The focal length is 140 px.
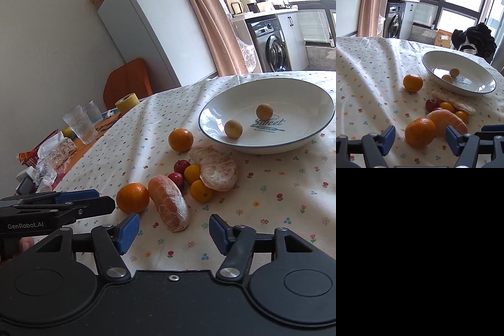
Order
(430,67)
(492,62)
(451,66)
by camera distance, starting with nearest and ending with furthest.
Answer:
(430,67) < (451,66) < (492,62)

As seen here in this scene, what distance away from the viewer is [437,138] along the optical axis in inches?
8.00

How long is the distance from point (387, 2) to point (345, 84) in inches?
59.21

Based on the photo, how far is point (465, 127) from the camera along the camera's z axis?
0.651 ft

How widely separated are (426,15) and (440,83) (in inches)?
108.67

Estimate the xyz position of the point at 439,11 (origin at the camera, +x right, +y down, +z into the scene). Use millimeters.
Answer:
(388, -1451, 2538)

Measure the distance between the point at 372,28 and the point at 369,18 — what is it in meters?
0.130

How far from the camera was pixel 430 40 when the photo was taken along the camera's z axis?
2824 millimetres

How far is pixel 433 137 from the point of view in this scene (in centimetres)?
18.0

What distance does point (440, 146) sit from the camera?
0.632 ft

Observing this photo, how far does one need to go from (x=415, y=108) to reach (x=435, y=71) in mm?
149

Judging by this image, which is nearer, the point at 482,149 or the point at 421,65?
the point at 482,149

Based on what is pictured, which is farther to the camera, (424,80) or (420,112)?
(424,80)

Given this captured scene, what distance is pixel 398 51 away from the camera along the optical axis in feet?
1.450

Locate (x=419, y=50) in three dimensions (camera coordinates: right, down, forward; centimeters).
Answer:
(0.0, -11.8, 49.2)

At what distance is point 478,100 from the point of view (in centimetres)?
31.4

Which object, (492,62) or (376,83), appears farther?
(492,62)

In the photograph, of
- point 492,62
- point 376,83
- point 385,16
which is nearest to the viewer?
point 376,83

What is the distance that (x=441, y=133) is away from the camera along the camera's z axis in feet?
0.652

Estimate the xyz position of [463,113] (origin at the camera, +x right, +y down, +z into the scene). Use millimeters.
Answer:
(75, 51, 231)

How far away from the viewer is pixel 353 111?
0.210 meters

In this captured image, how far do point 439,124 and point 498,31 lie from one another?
162.9cm

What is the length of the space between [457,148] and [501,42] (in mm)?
1425
